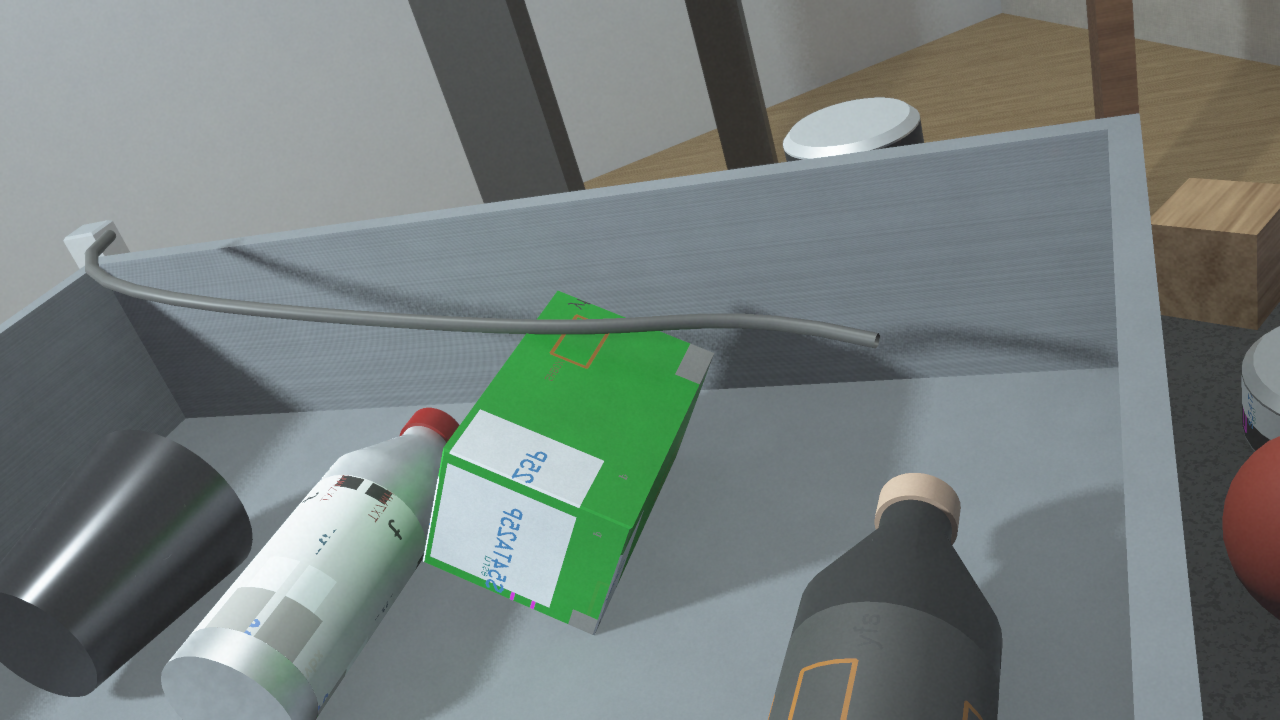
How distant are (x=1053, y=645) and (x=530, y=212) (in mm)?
319

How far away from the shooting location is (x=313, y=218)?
3445mm

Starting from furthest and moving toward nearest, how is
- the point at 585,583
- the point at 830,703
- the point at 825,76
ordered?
1. the point at 825,76
2. the point at 585,583
3. the point at 830,703

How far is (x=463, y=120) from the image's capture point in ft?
6.562

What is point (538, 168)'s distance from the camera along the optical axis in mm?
2017

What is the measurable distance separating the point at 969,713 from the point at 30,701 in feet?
1.439

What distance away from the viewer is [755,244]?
539 millimetres

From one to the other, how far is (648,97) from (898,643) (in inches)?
136.77

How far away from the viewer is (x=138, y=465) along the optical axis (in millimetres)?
516

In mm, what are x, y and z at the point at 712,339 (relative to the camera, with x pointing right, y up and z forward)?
(37, 11, 578)

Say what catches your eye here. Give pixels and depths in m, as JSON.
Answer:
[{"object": "box", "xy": [564, 464], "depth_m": 0.434}]

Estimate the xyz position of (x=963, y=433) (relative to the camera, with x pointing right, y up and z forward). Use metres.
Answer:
(0.146, -0.033, 0.506)

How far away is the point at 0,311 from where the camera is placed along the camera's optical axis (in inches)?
127.47

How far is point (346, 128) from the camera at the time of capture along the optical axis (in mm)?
3375

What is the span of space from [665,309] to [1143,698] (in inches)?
14.69

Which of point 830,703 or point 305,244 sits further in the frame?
point 305,244

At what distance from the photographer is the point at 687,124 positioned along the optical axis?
12.315 feet

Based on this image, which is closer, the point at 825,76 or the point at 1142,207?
the point at 1142,207
